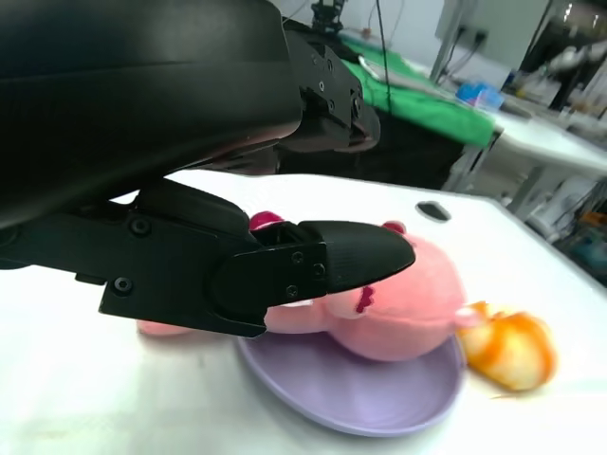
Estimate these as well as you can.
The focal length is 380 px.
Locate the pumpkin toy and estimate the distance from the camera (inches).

(507, 348), 13.2 in

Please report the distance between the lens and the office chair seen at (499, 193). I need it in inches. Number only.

not in the image

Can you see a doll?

yes

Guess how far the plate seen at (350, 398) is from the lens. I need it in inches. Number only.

11.4

